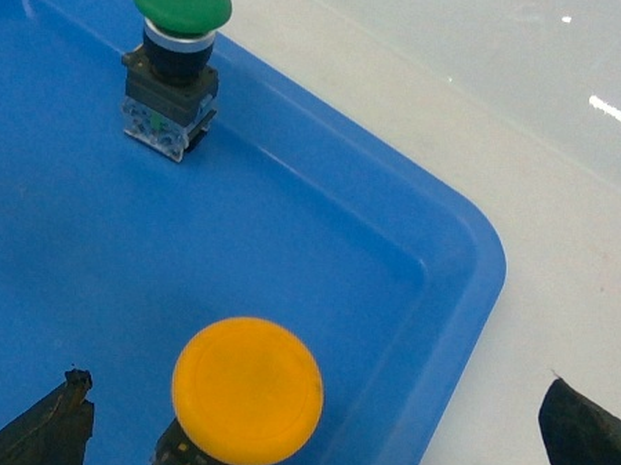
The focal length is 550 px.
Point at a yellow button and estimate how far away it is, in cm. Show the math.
Position in the image: (244, 402)
Opposite edges: (178, 357), (317, 426)
Span in pixels = √((317 − 178)² + (426 − 357)²) = 155 px
Physical span ≈ 3.8 cm
Depth = focal length × physical span ÷ span in pixels = 550 × 3.8 ÷ 155 = 13.5 cm
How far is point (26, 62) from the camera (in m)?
0.281
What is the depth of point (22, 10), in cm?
30.0
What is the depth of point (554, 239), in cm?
31.4
